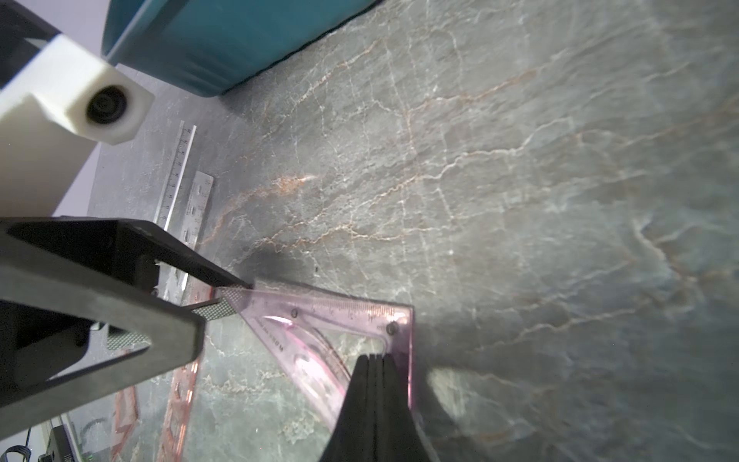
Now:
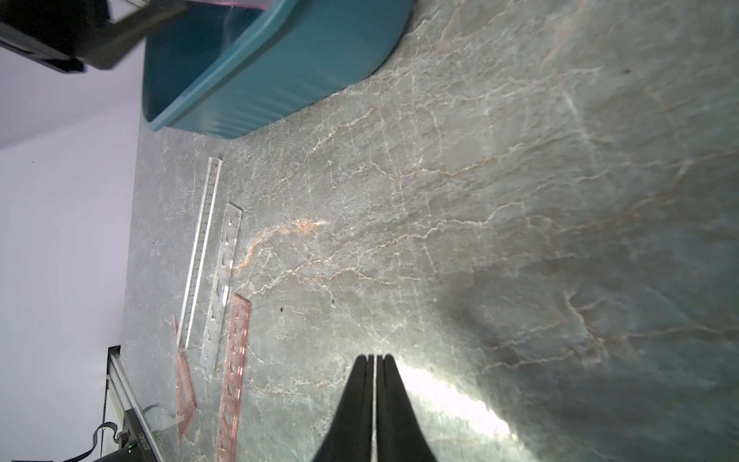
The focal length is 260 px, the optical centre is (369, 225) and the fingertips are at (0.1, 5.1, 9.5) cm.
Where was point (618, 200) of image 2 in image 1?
[708, 95]
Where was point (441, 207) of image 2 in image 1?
[460, 138]
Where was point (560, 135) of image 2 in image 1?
[621, 31]
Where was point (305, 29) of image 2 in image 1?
out of view
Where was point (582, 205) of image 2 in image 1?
[655, 108]
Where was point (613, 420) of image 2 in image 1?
[717, 391]
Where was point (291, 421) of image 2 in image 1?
[254, 427]
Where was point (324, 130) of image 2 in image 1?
[317, 74]
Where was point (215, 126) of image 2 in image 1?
[191, 71]
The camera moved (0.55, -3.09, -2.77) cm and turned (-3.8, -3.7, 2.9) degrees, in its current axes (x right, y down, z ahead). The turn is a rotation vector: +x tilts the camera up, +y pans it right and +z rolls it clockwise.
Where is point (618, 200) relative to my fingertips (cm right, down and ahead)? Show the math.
In image 1: (708, 95)
Lens distortion: small
Corrected for the turn = (708, 95) rotated by (3.8, 3.7, -2.9) degrees = (765, 39)
Disparity in y = 39 − 200 = -161 px
Pixels from centre = 39 − 225 = -186 px
Depth = (focal length × move down − pixels from centre × move ahead) / disparity = (260 × (-3.09) − (-186) × (-2.77)) / (-161) = (-803.4 − 515.22) / (-161) = -1318.62 / (-161) = 8.2 cm
Right of the camera = (x − centre x) × depth / focal length = (618 − 369) × 8.2 / 260 = 7.9 cm
Down from the camera = (y − centre y) × depth / focal length = (200 − 225) × 8.2 / 260 = -0.8 cm
Offset = (right, down, depth) − fingertips = (7.9, -0.8, 8.2) − (0.1, 5.1, 9.5) = (7.8, -5.9, -1.3) cm
Is that point where the fingertips would close? no
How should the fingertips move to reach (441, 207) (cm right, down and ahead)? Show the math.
In image 1: (460, 138)
Lens distortion: small
Corrected for the turn = (460, 138) rotated by (3.8, 3.7, -2.9) degrees = (477, 111)
Disparity in y = 111 − 207 = -96 px
Pixels from centre = 111 − 225 = -114 px
Depth = (focal length × move down − pixels from centre × move ahead) / disparity = (260 × (-3.09) − (-114) × (-2.77)) / (-96) = (-803.4 − 315.78) / (-96) = -1119.18 / (-96) = 11.7 cm
Right of the camera = (x − centre x) × depth / focal length = (441 − 369) × 11.7 / 260 = 3.2 cm
Down from the camera = (y − centre y) × depth / focal length = (207 − 225) × 11.7 / 260 = -0.8 cm
Offset = (right, down, depth) − fingertips = (3.2, -0.8, 11.7) − (0.1, 5.1, 9.5) = (3.1, -5.9, 2.2) cm
Is that point where the fingertips would close? no
